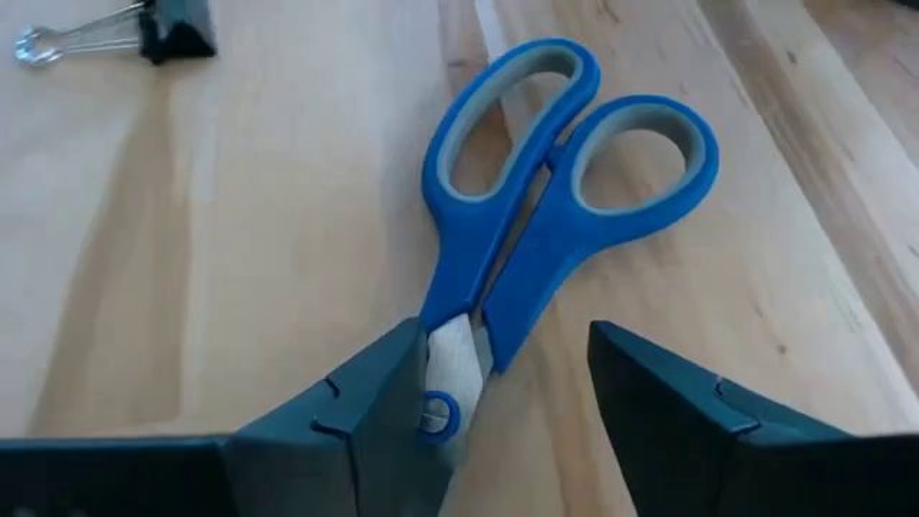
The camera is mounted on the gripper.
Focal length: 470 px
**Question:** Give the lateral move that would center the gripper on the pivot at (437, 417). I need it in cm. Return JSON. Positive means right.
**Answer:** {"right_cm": -1.7}

